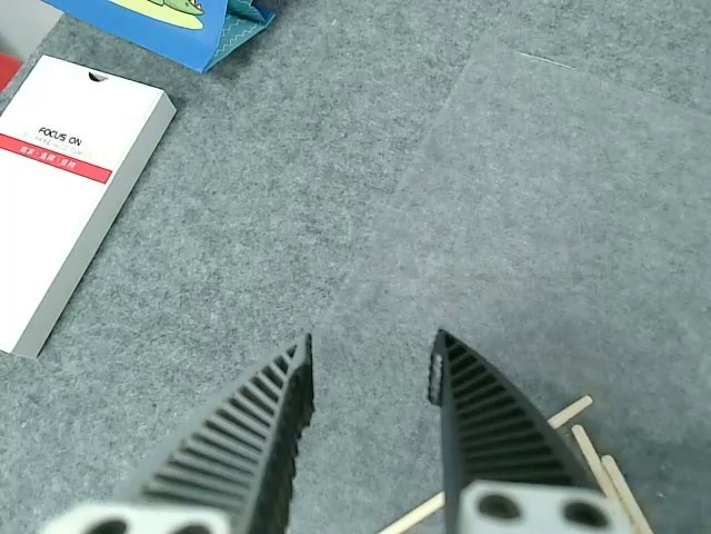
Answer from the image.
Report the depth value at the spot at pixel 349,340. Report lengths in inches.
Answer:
11.4 in
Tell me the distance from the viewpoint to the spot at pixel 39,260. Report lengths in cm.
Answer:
29.7 cm
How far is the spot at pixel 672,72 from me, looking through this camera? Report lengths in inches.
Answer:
13.1 in
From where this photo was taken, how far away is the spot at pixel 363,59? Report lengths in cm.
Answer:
35.5 cm
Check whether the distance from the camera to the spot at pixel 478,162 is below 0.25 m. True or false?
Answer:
False
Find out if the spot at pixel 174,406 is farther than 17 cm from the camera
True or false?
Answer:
True
